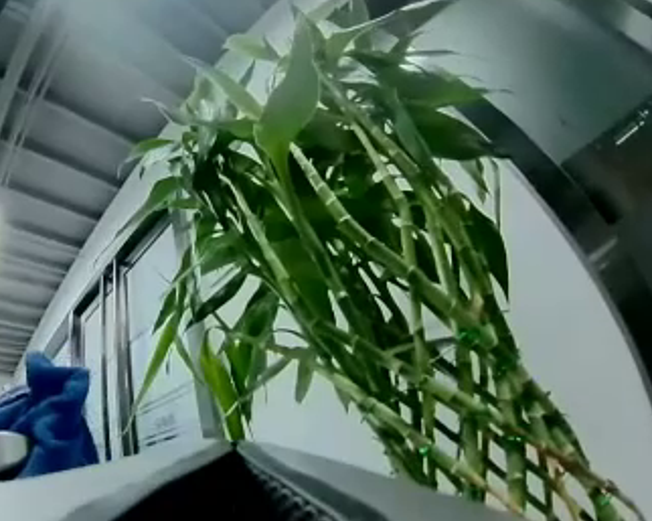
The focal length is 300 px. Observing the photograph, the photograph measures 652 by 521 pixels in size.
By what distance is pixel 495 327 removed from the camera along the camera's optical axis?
317mm

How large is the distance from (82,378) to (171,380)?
1306 mm

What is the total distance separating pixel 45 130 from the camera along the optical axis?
1574 millimetres

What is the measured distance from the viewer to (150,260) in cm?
164.2

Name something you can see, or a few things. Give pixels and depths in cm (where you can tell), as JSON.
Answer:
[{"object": "plant", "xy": [381, 262]}, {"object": "cloth", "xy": [49, 412], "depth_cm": 12.5}]

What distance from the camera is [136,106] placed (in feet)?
6.058

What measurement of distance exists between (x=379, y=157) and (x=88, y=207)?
2.915 meters

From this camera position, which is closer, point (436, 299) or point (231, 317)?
point (436, 299)

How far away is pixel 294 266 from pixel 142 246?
1796mm

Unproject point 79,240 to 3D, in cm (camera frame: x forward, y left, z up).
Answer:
(244.4, 245.9, 26.8)

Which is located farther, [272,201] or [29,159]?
[29,159]

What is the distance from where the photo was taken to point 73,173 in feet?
6.289

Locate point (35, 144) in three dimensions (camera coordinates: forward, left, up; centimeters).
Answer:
(159.2, 212.4, 97.8)

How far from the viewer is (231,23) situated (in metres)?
1.727

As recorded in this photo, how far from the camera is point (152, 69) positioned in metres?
1.714

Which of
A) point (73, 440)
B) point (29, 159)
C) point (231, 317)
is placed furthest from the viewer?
point (29, 159)

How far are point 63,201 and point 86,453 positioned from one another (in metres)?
2.960

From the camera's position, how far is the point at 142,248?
1.734m
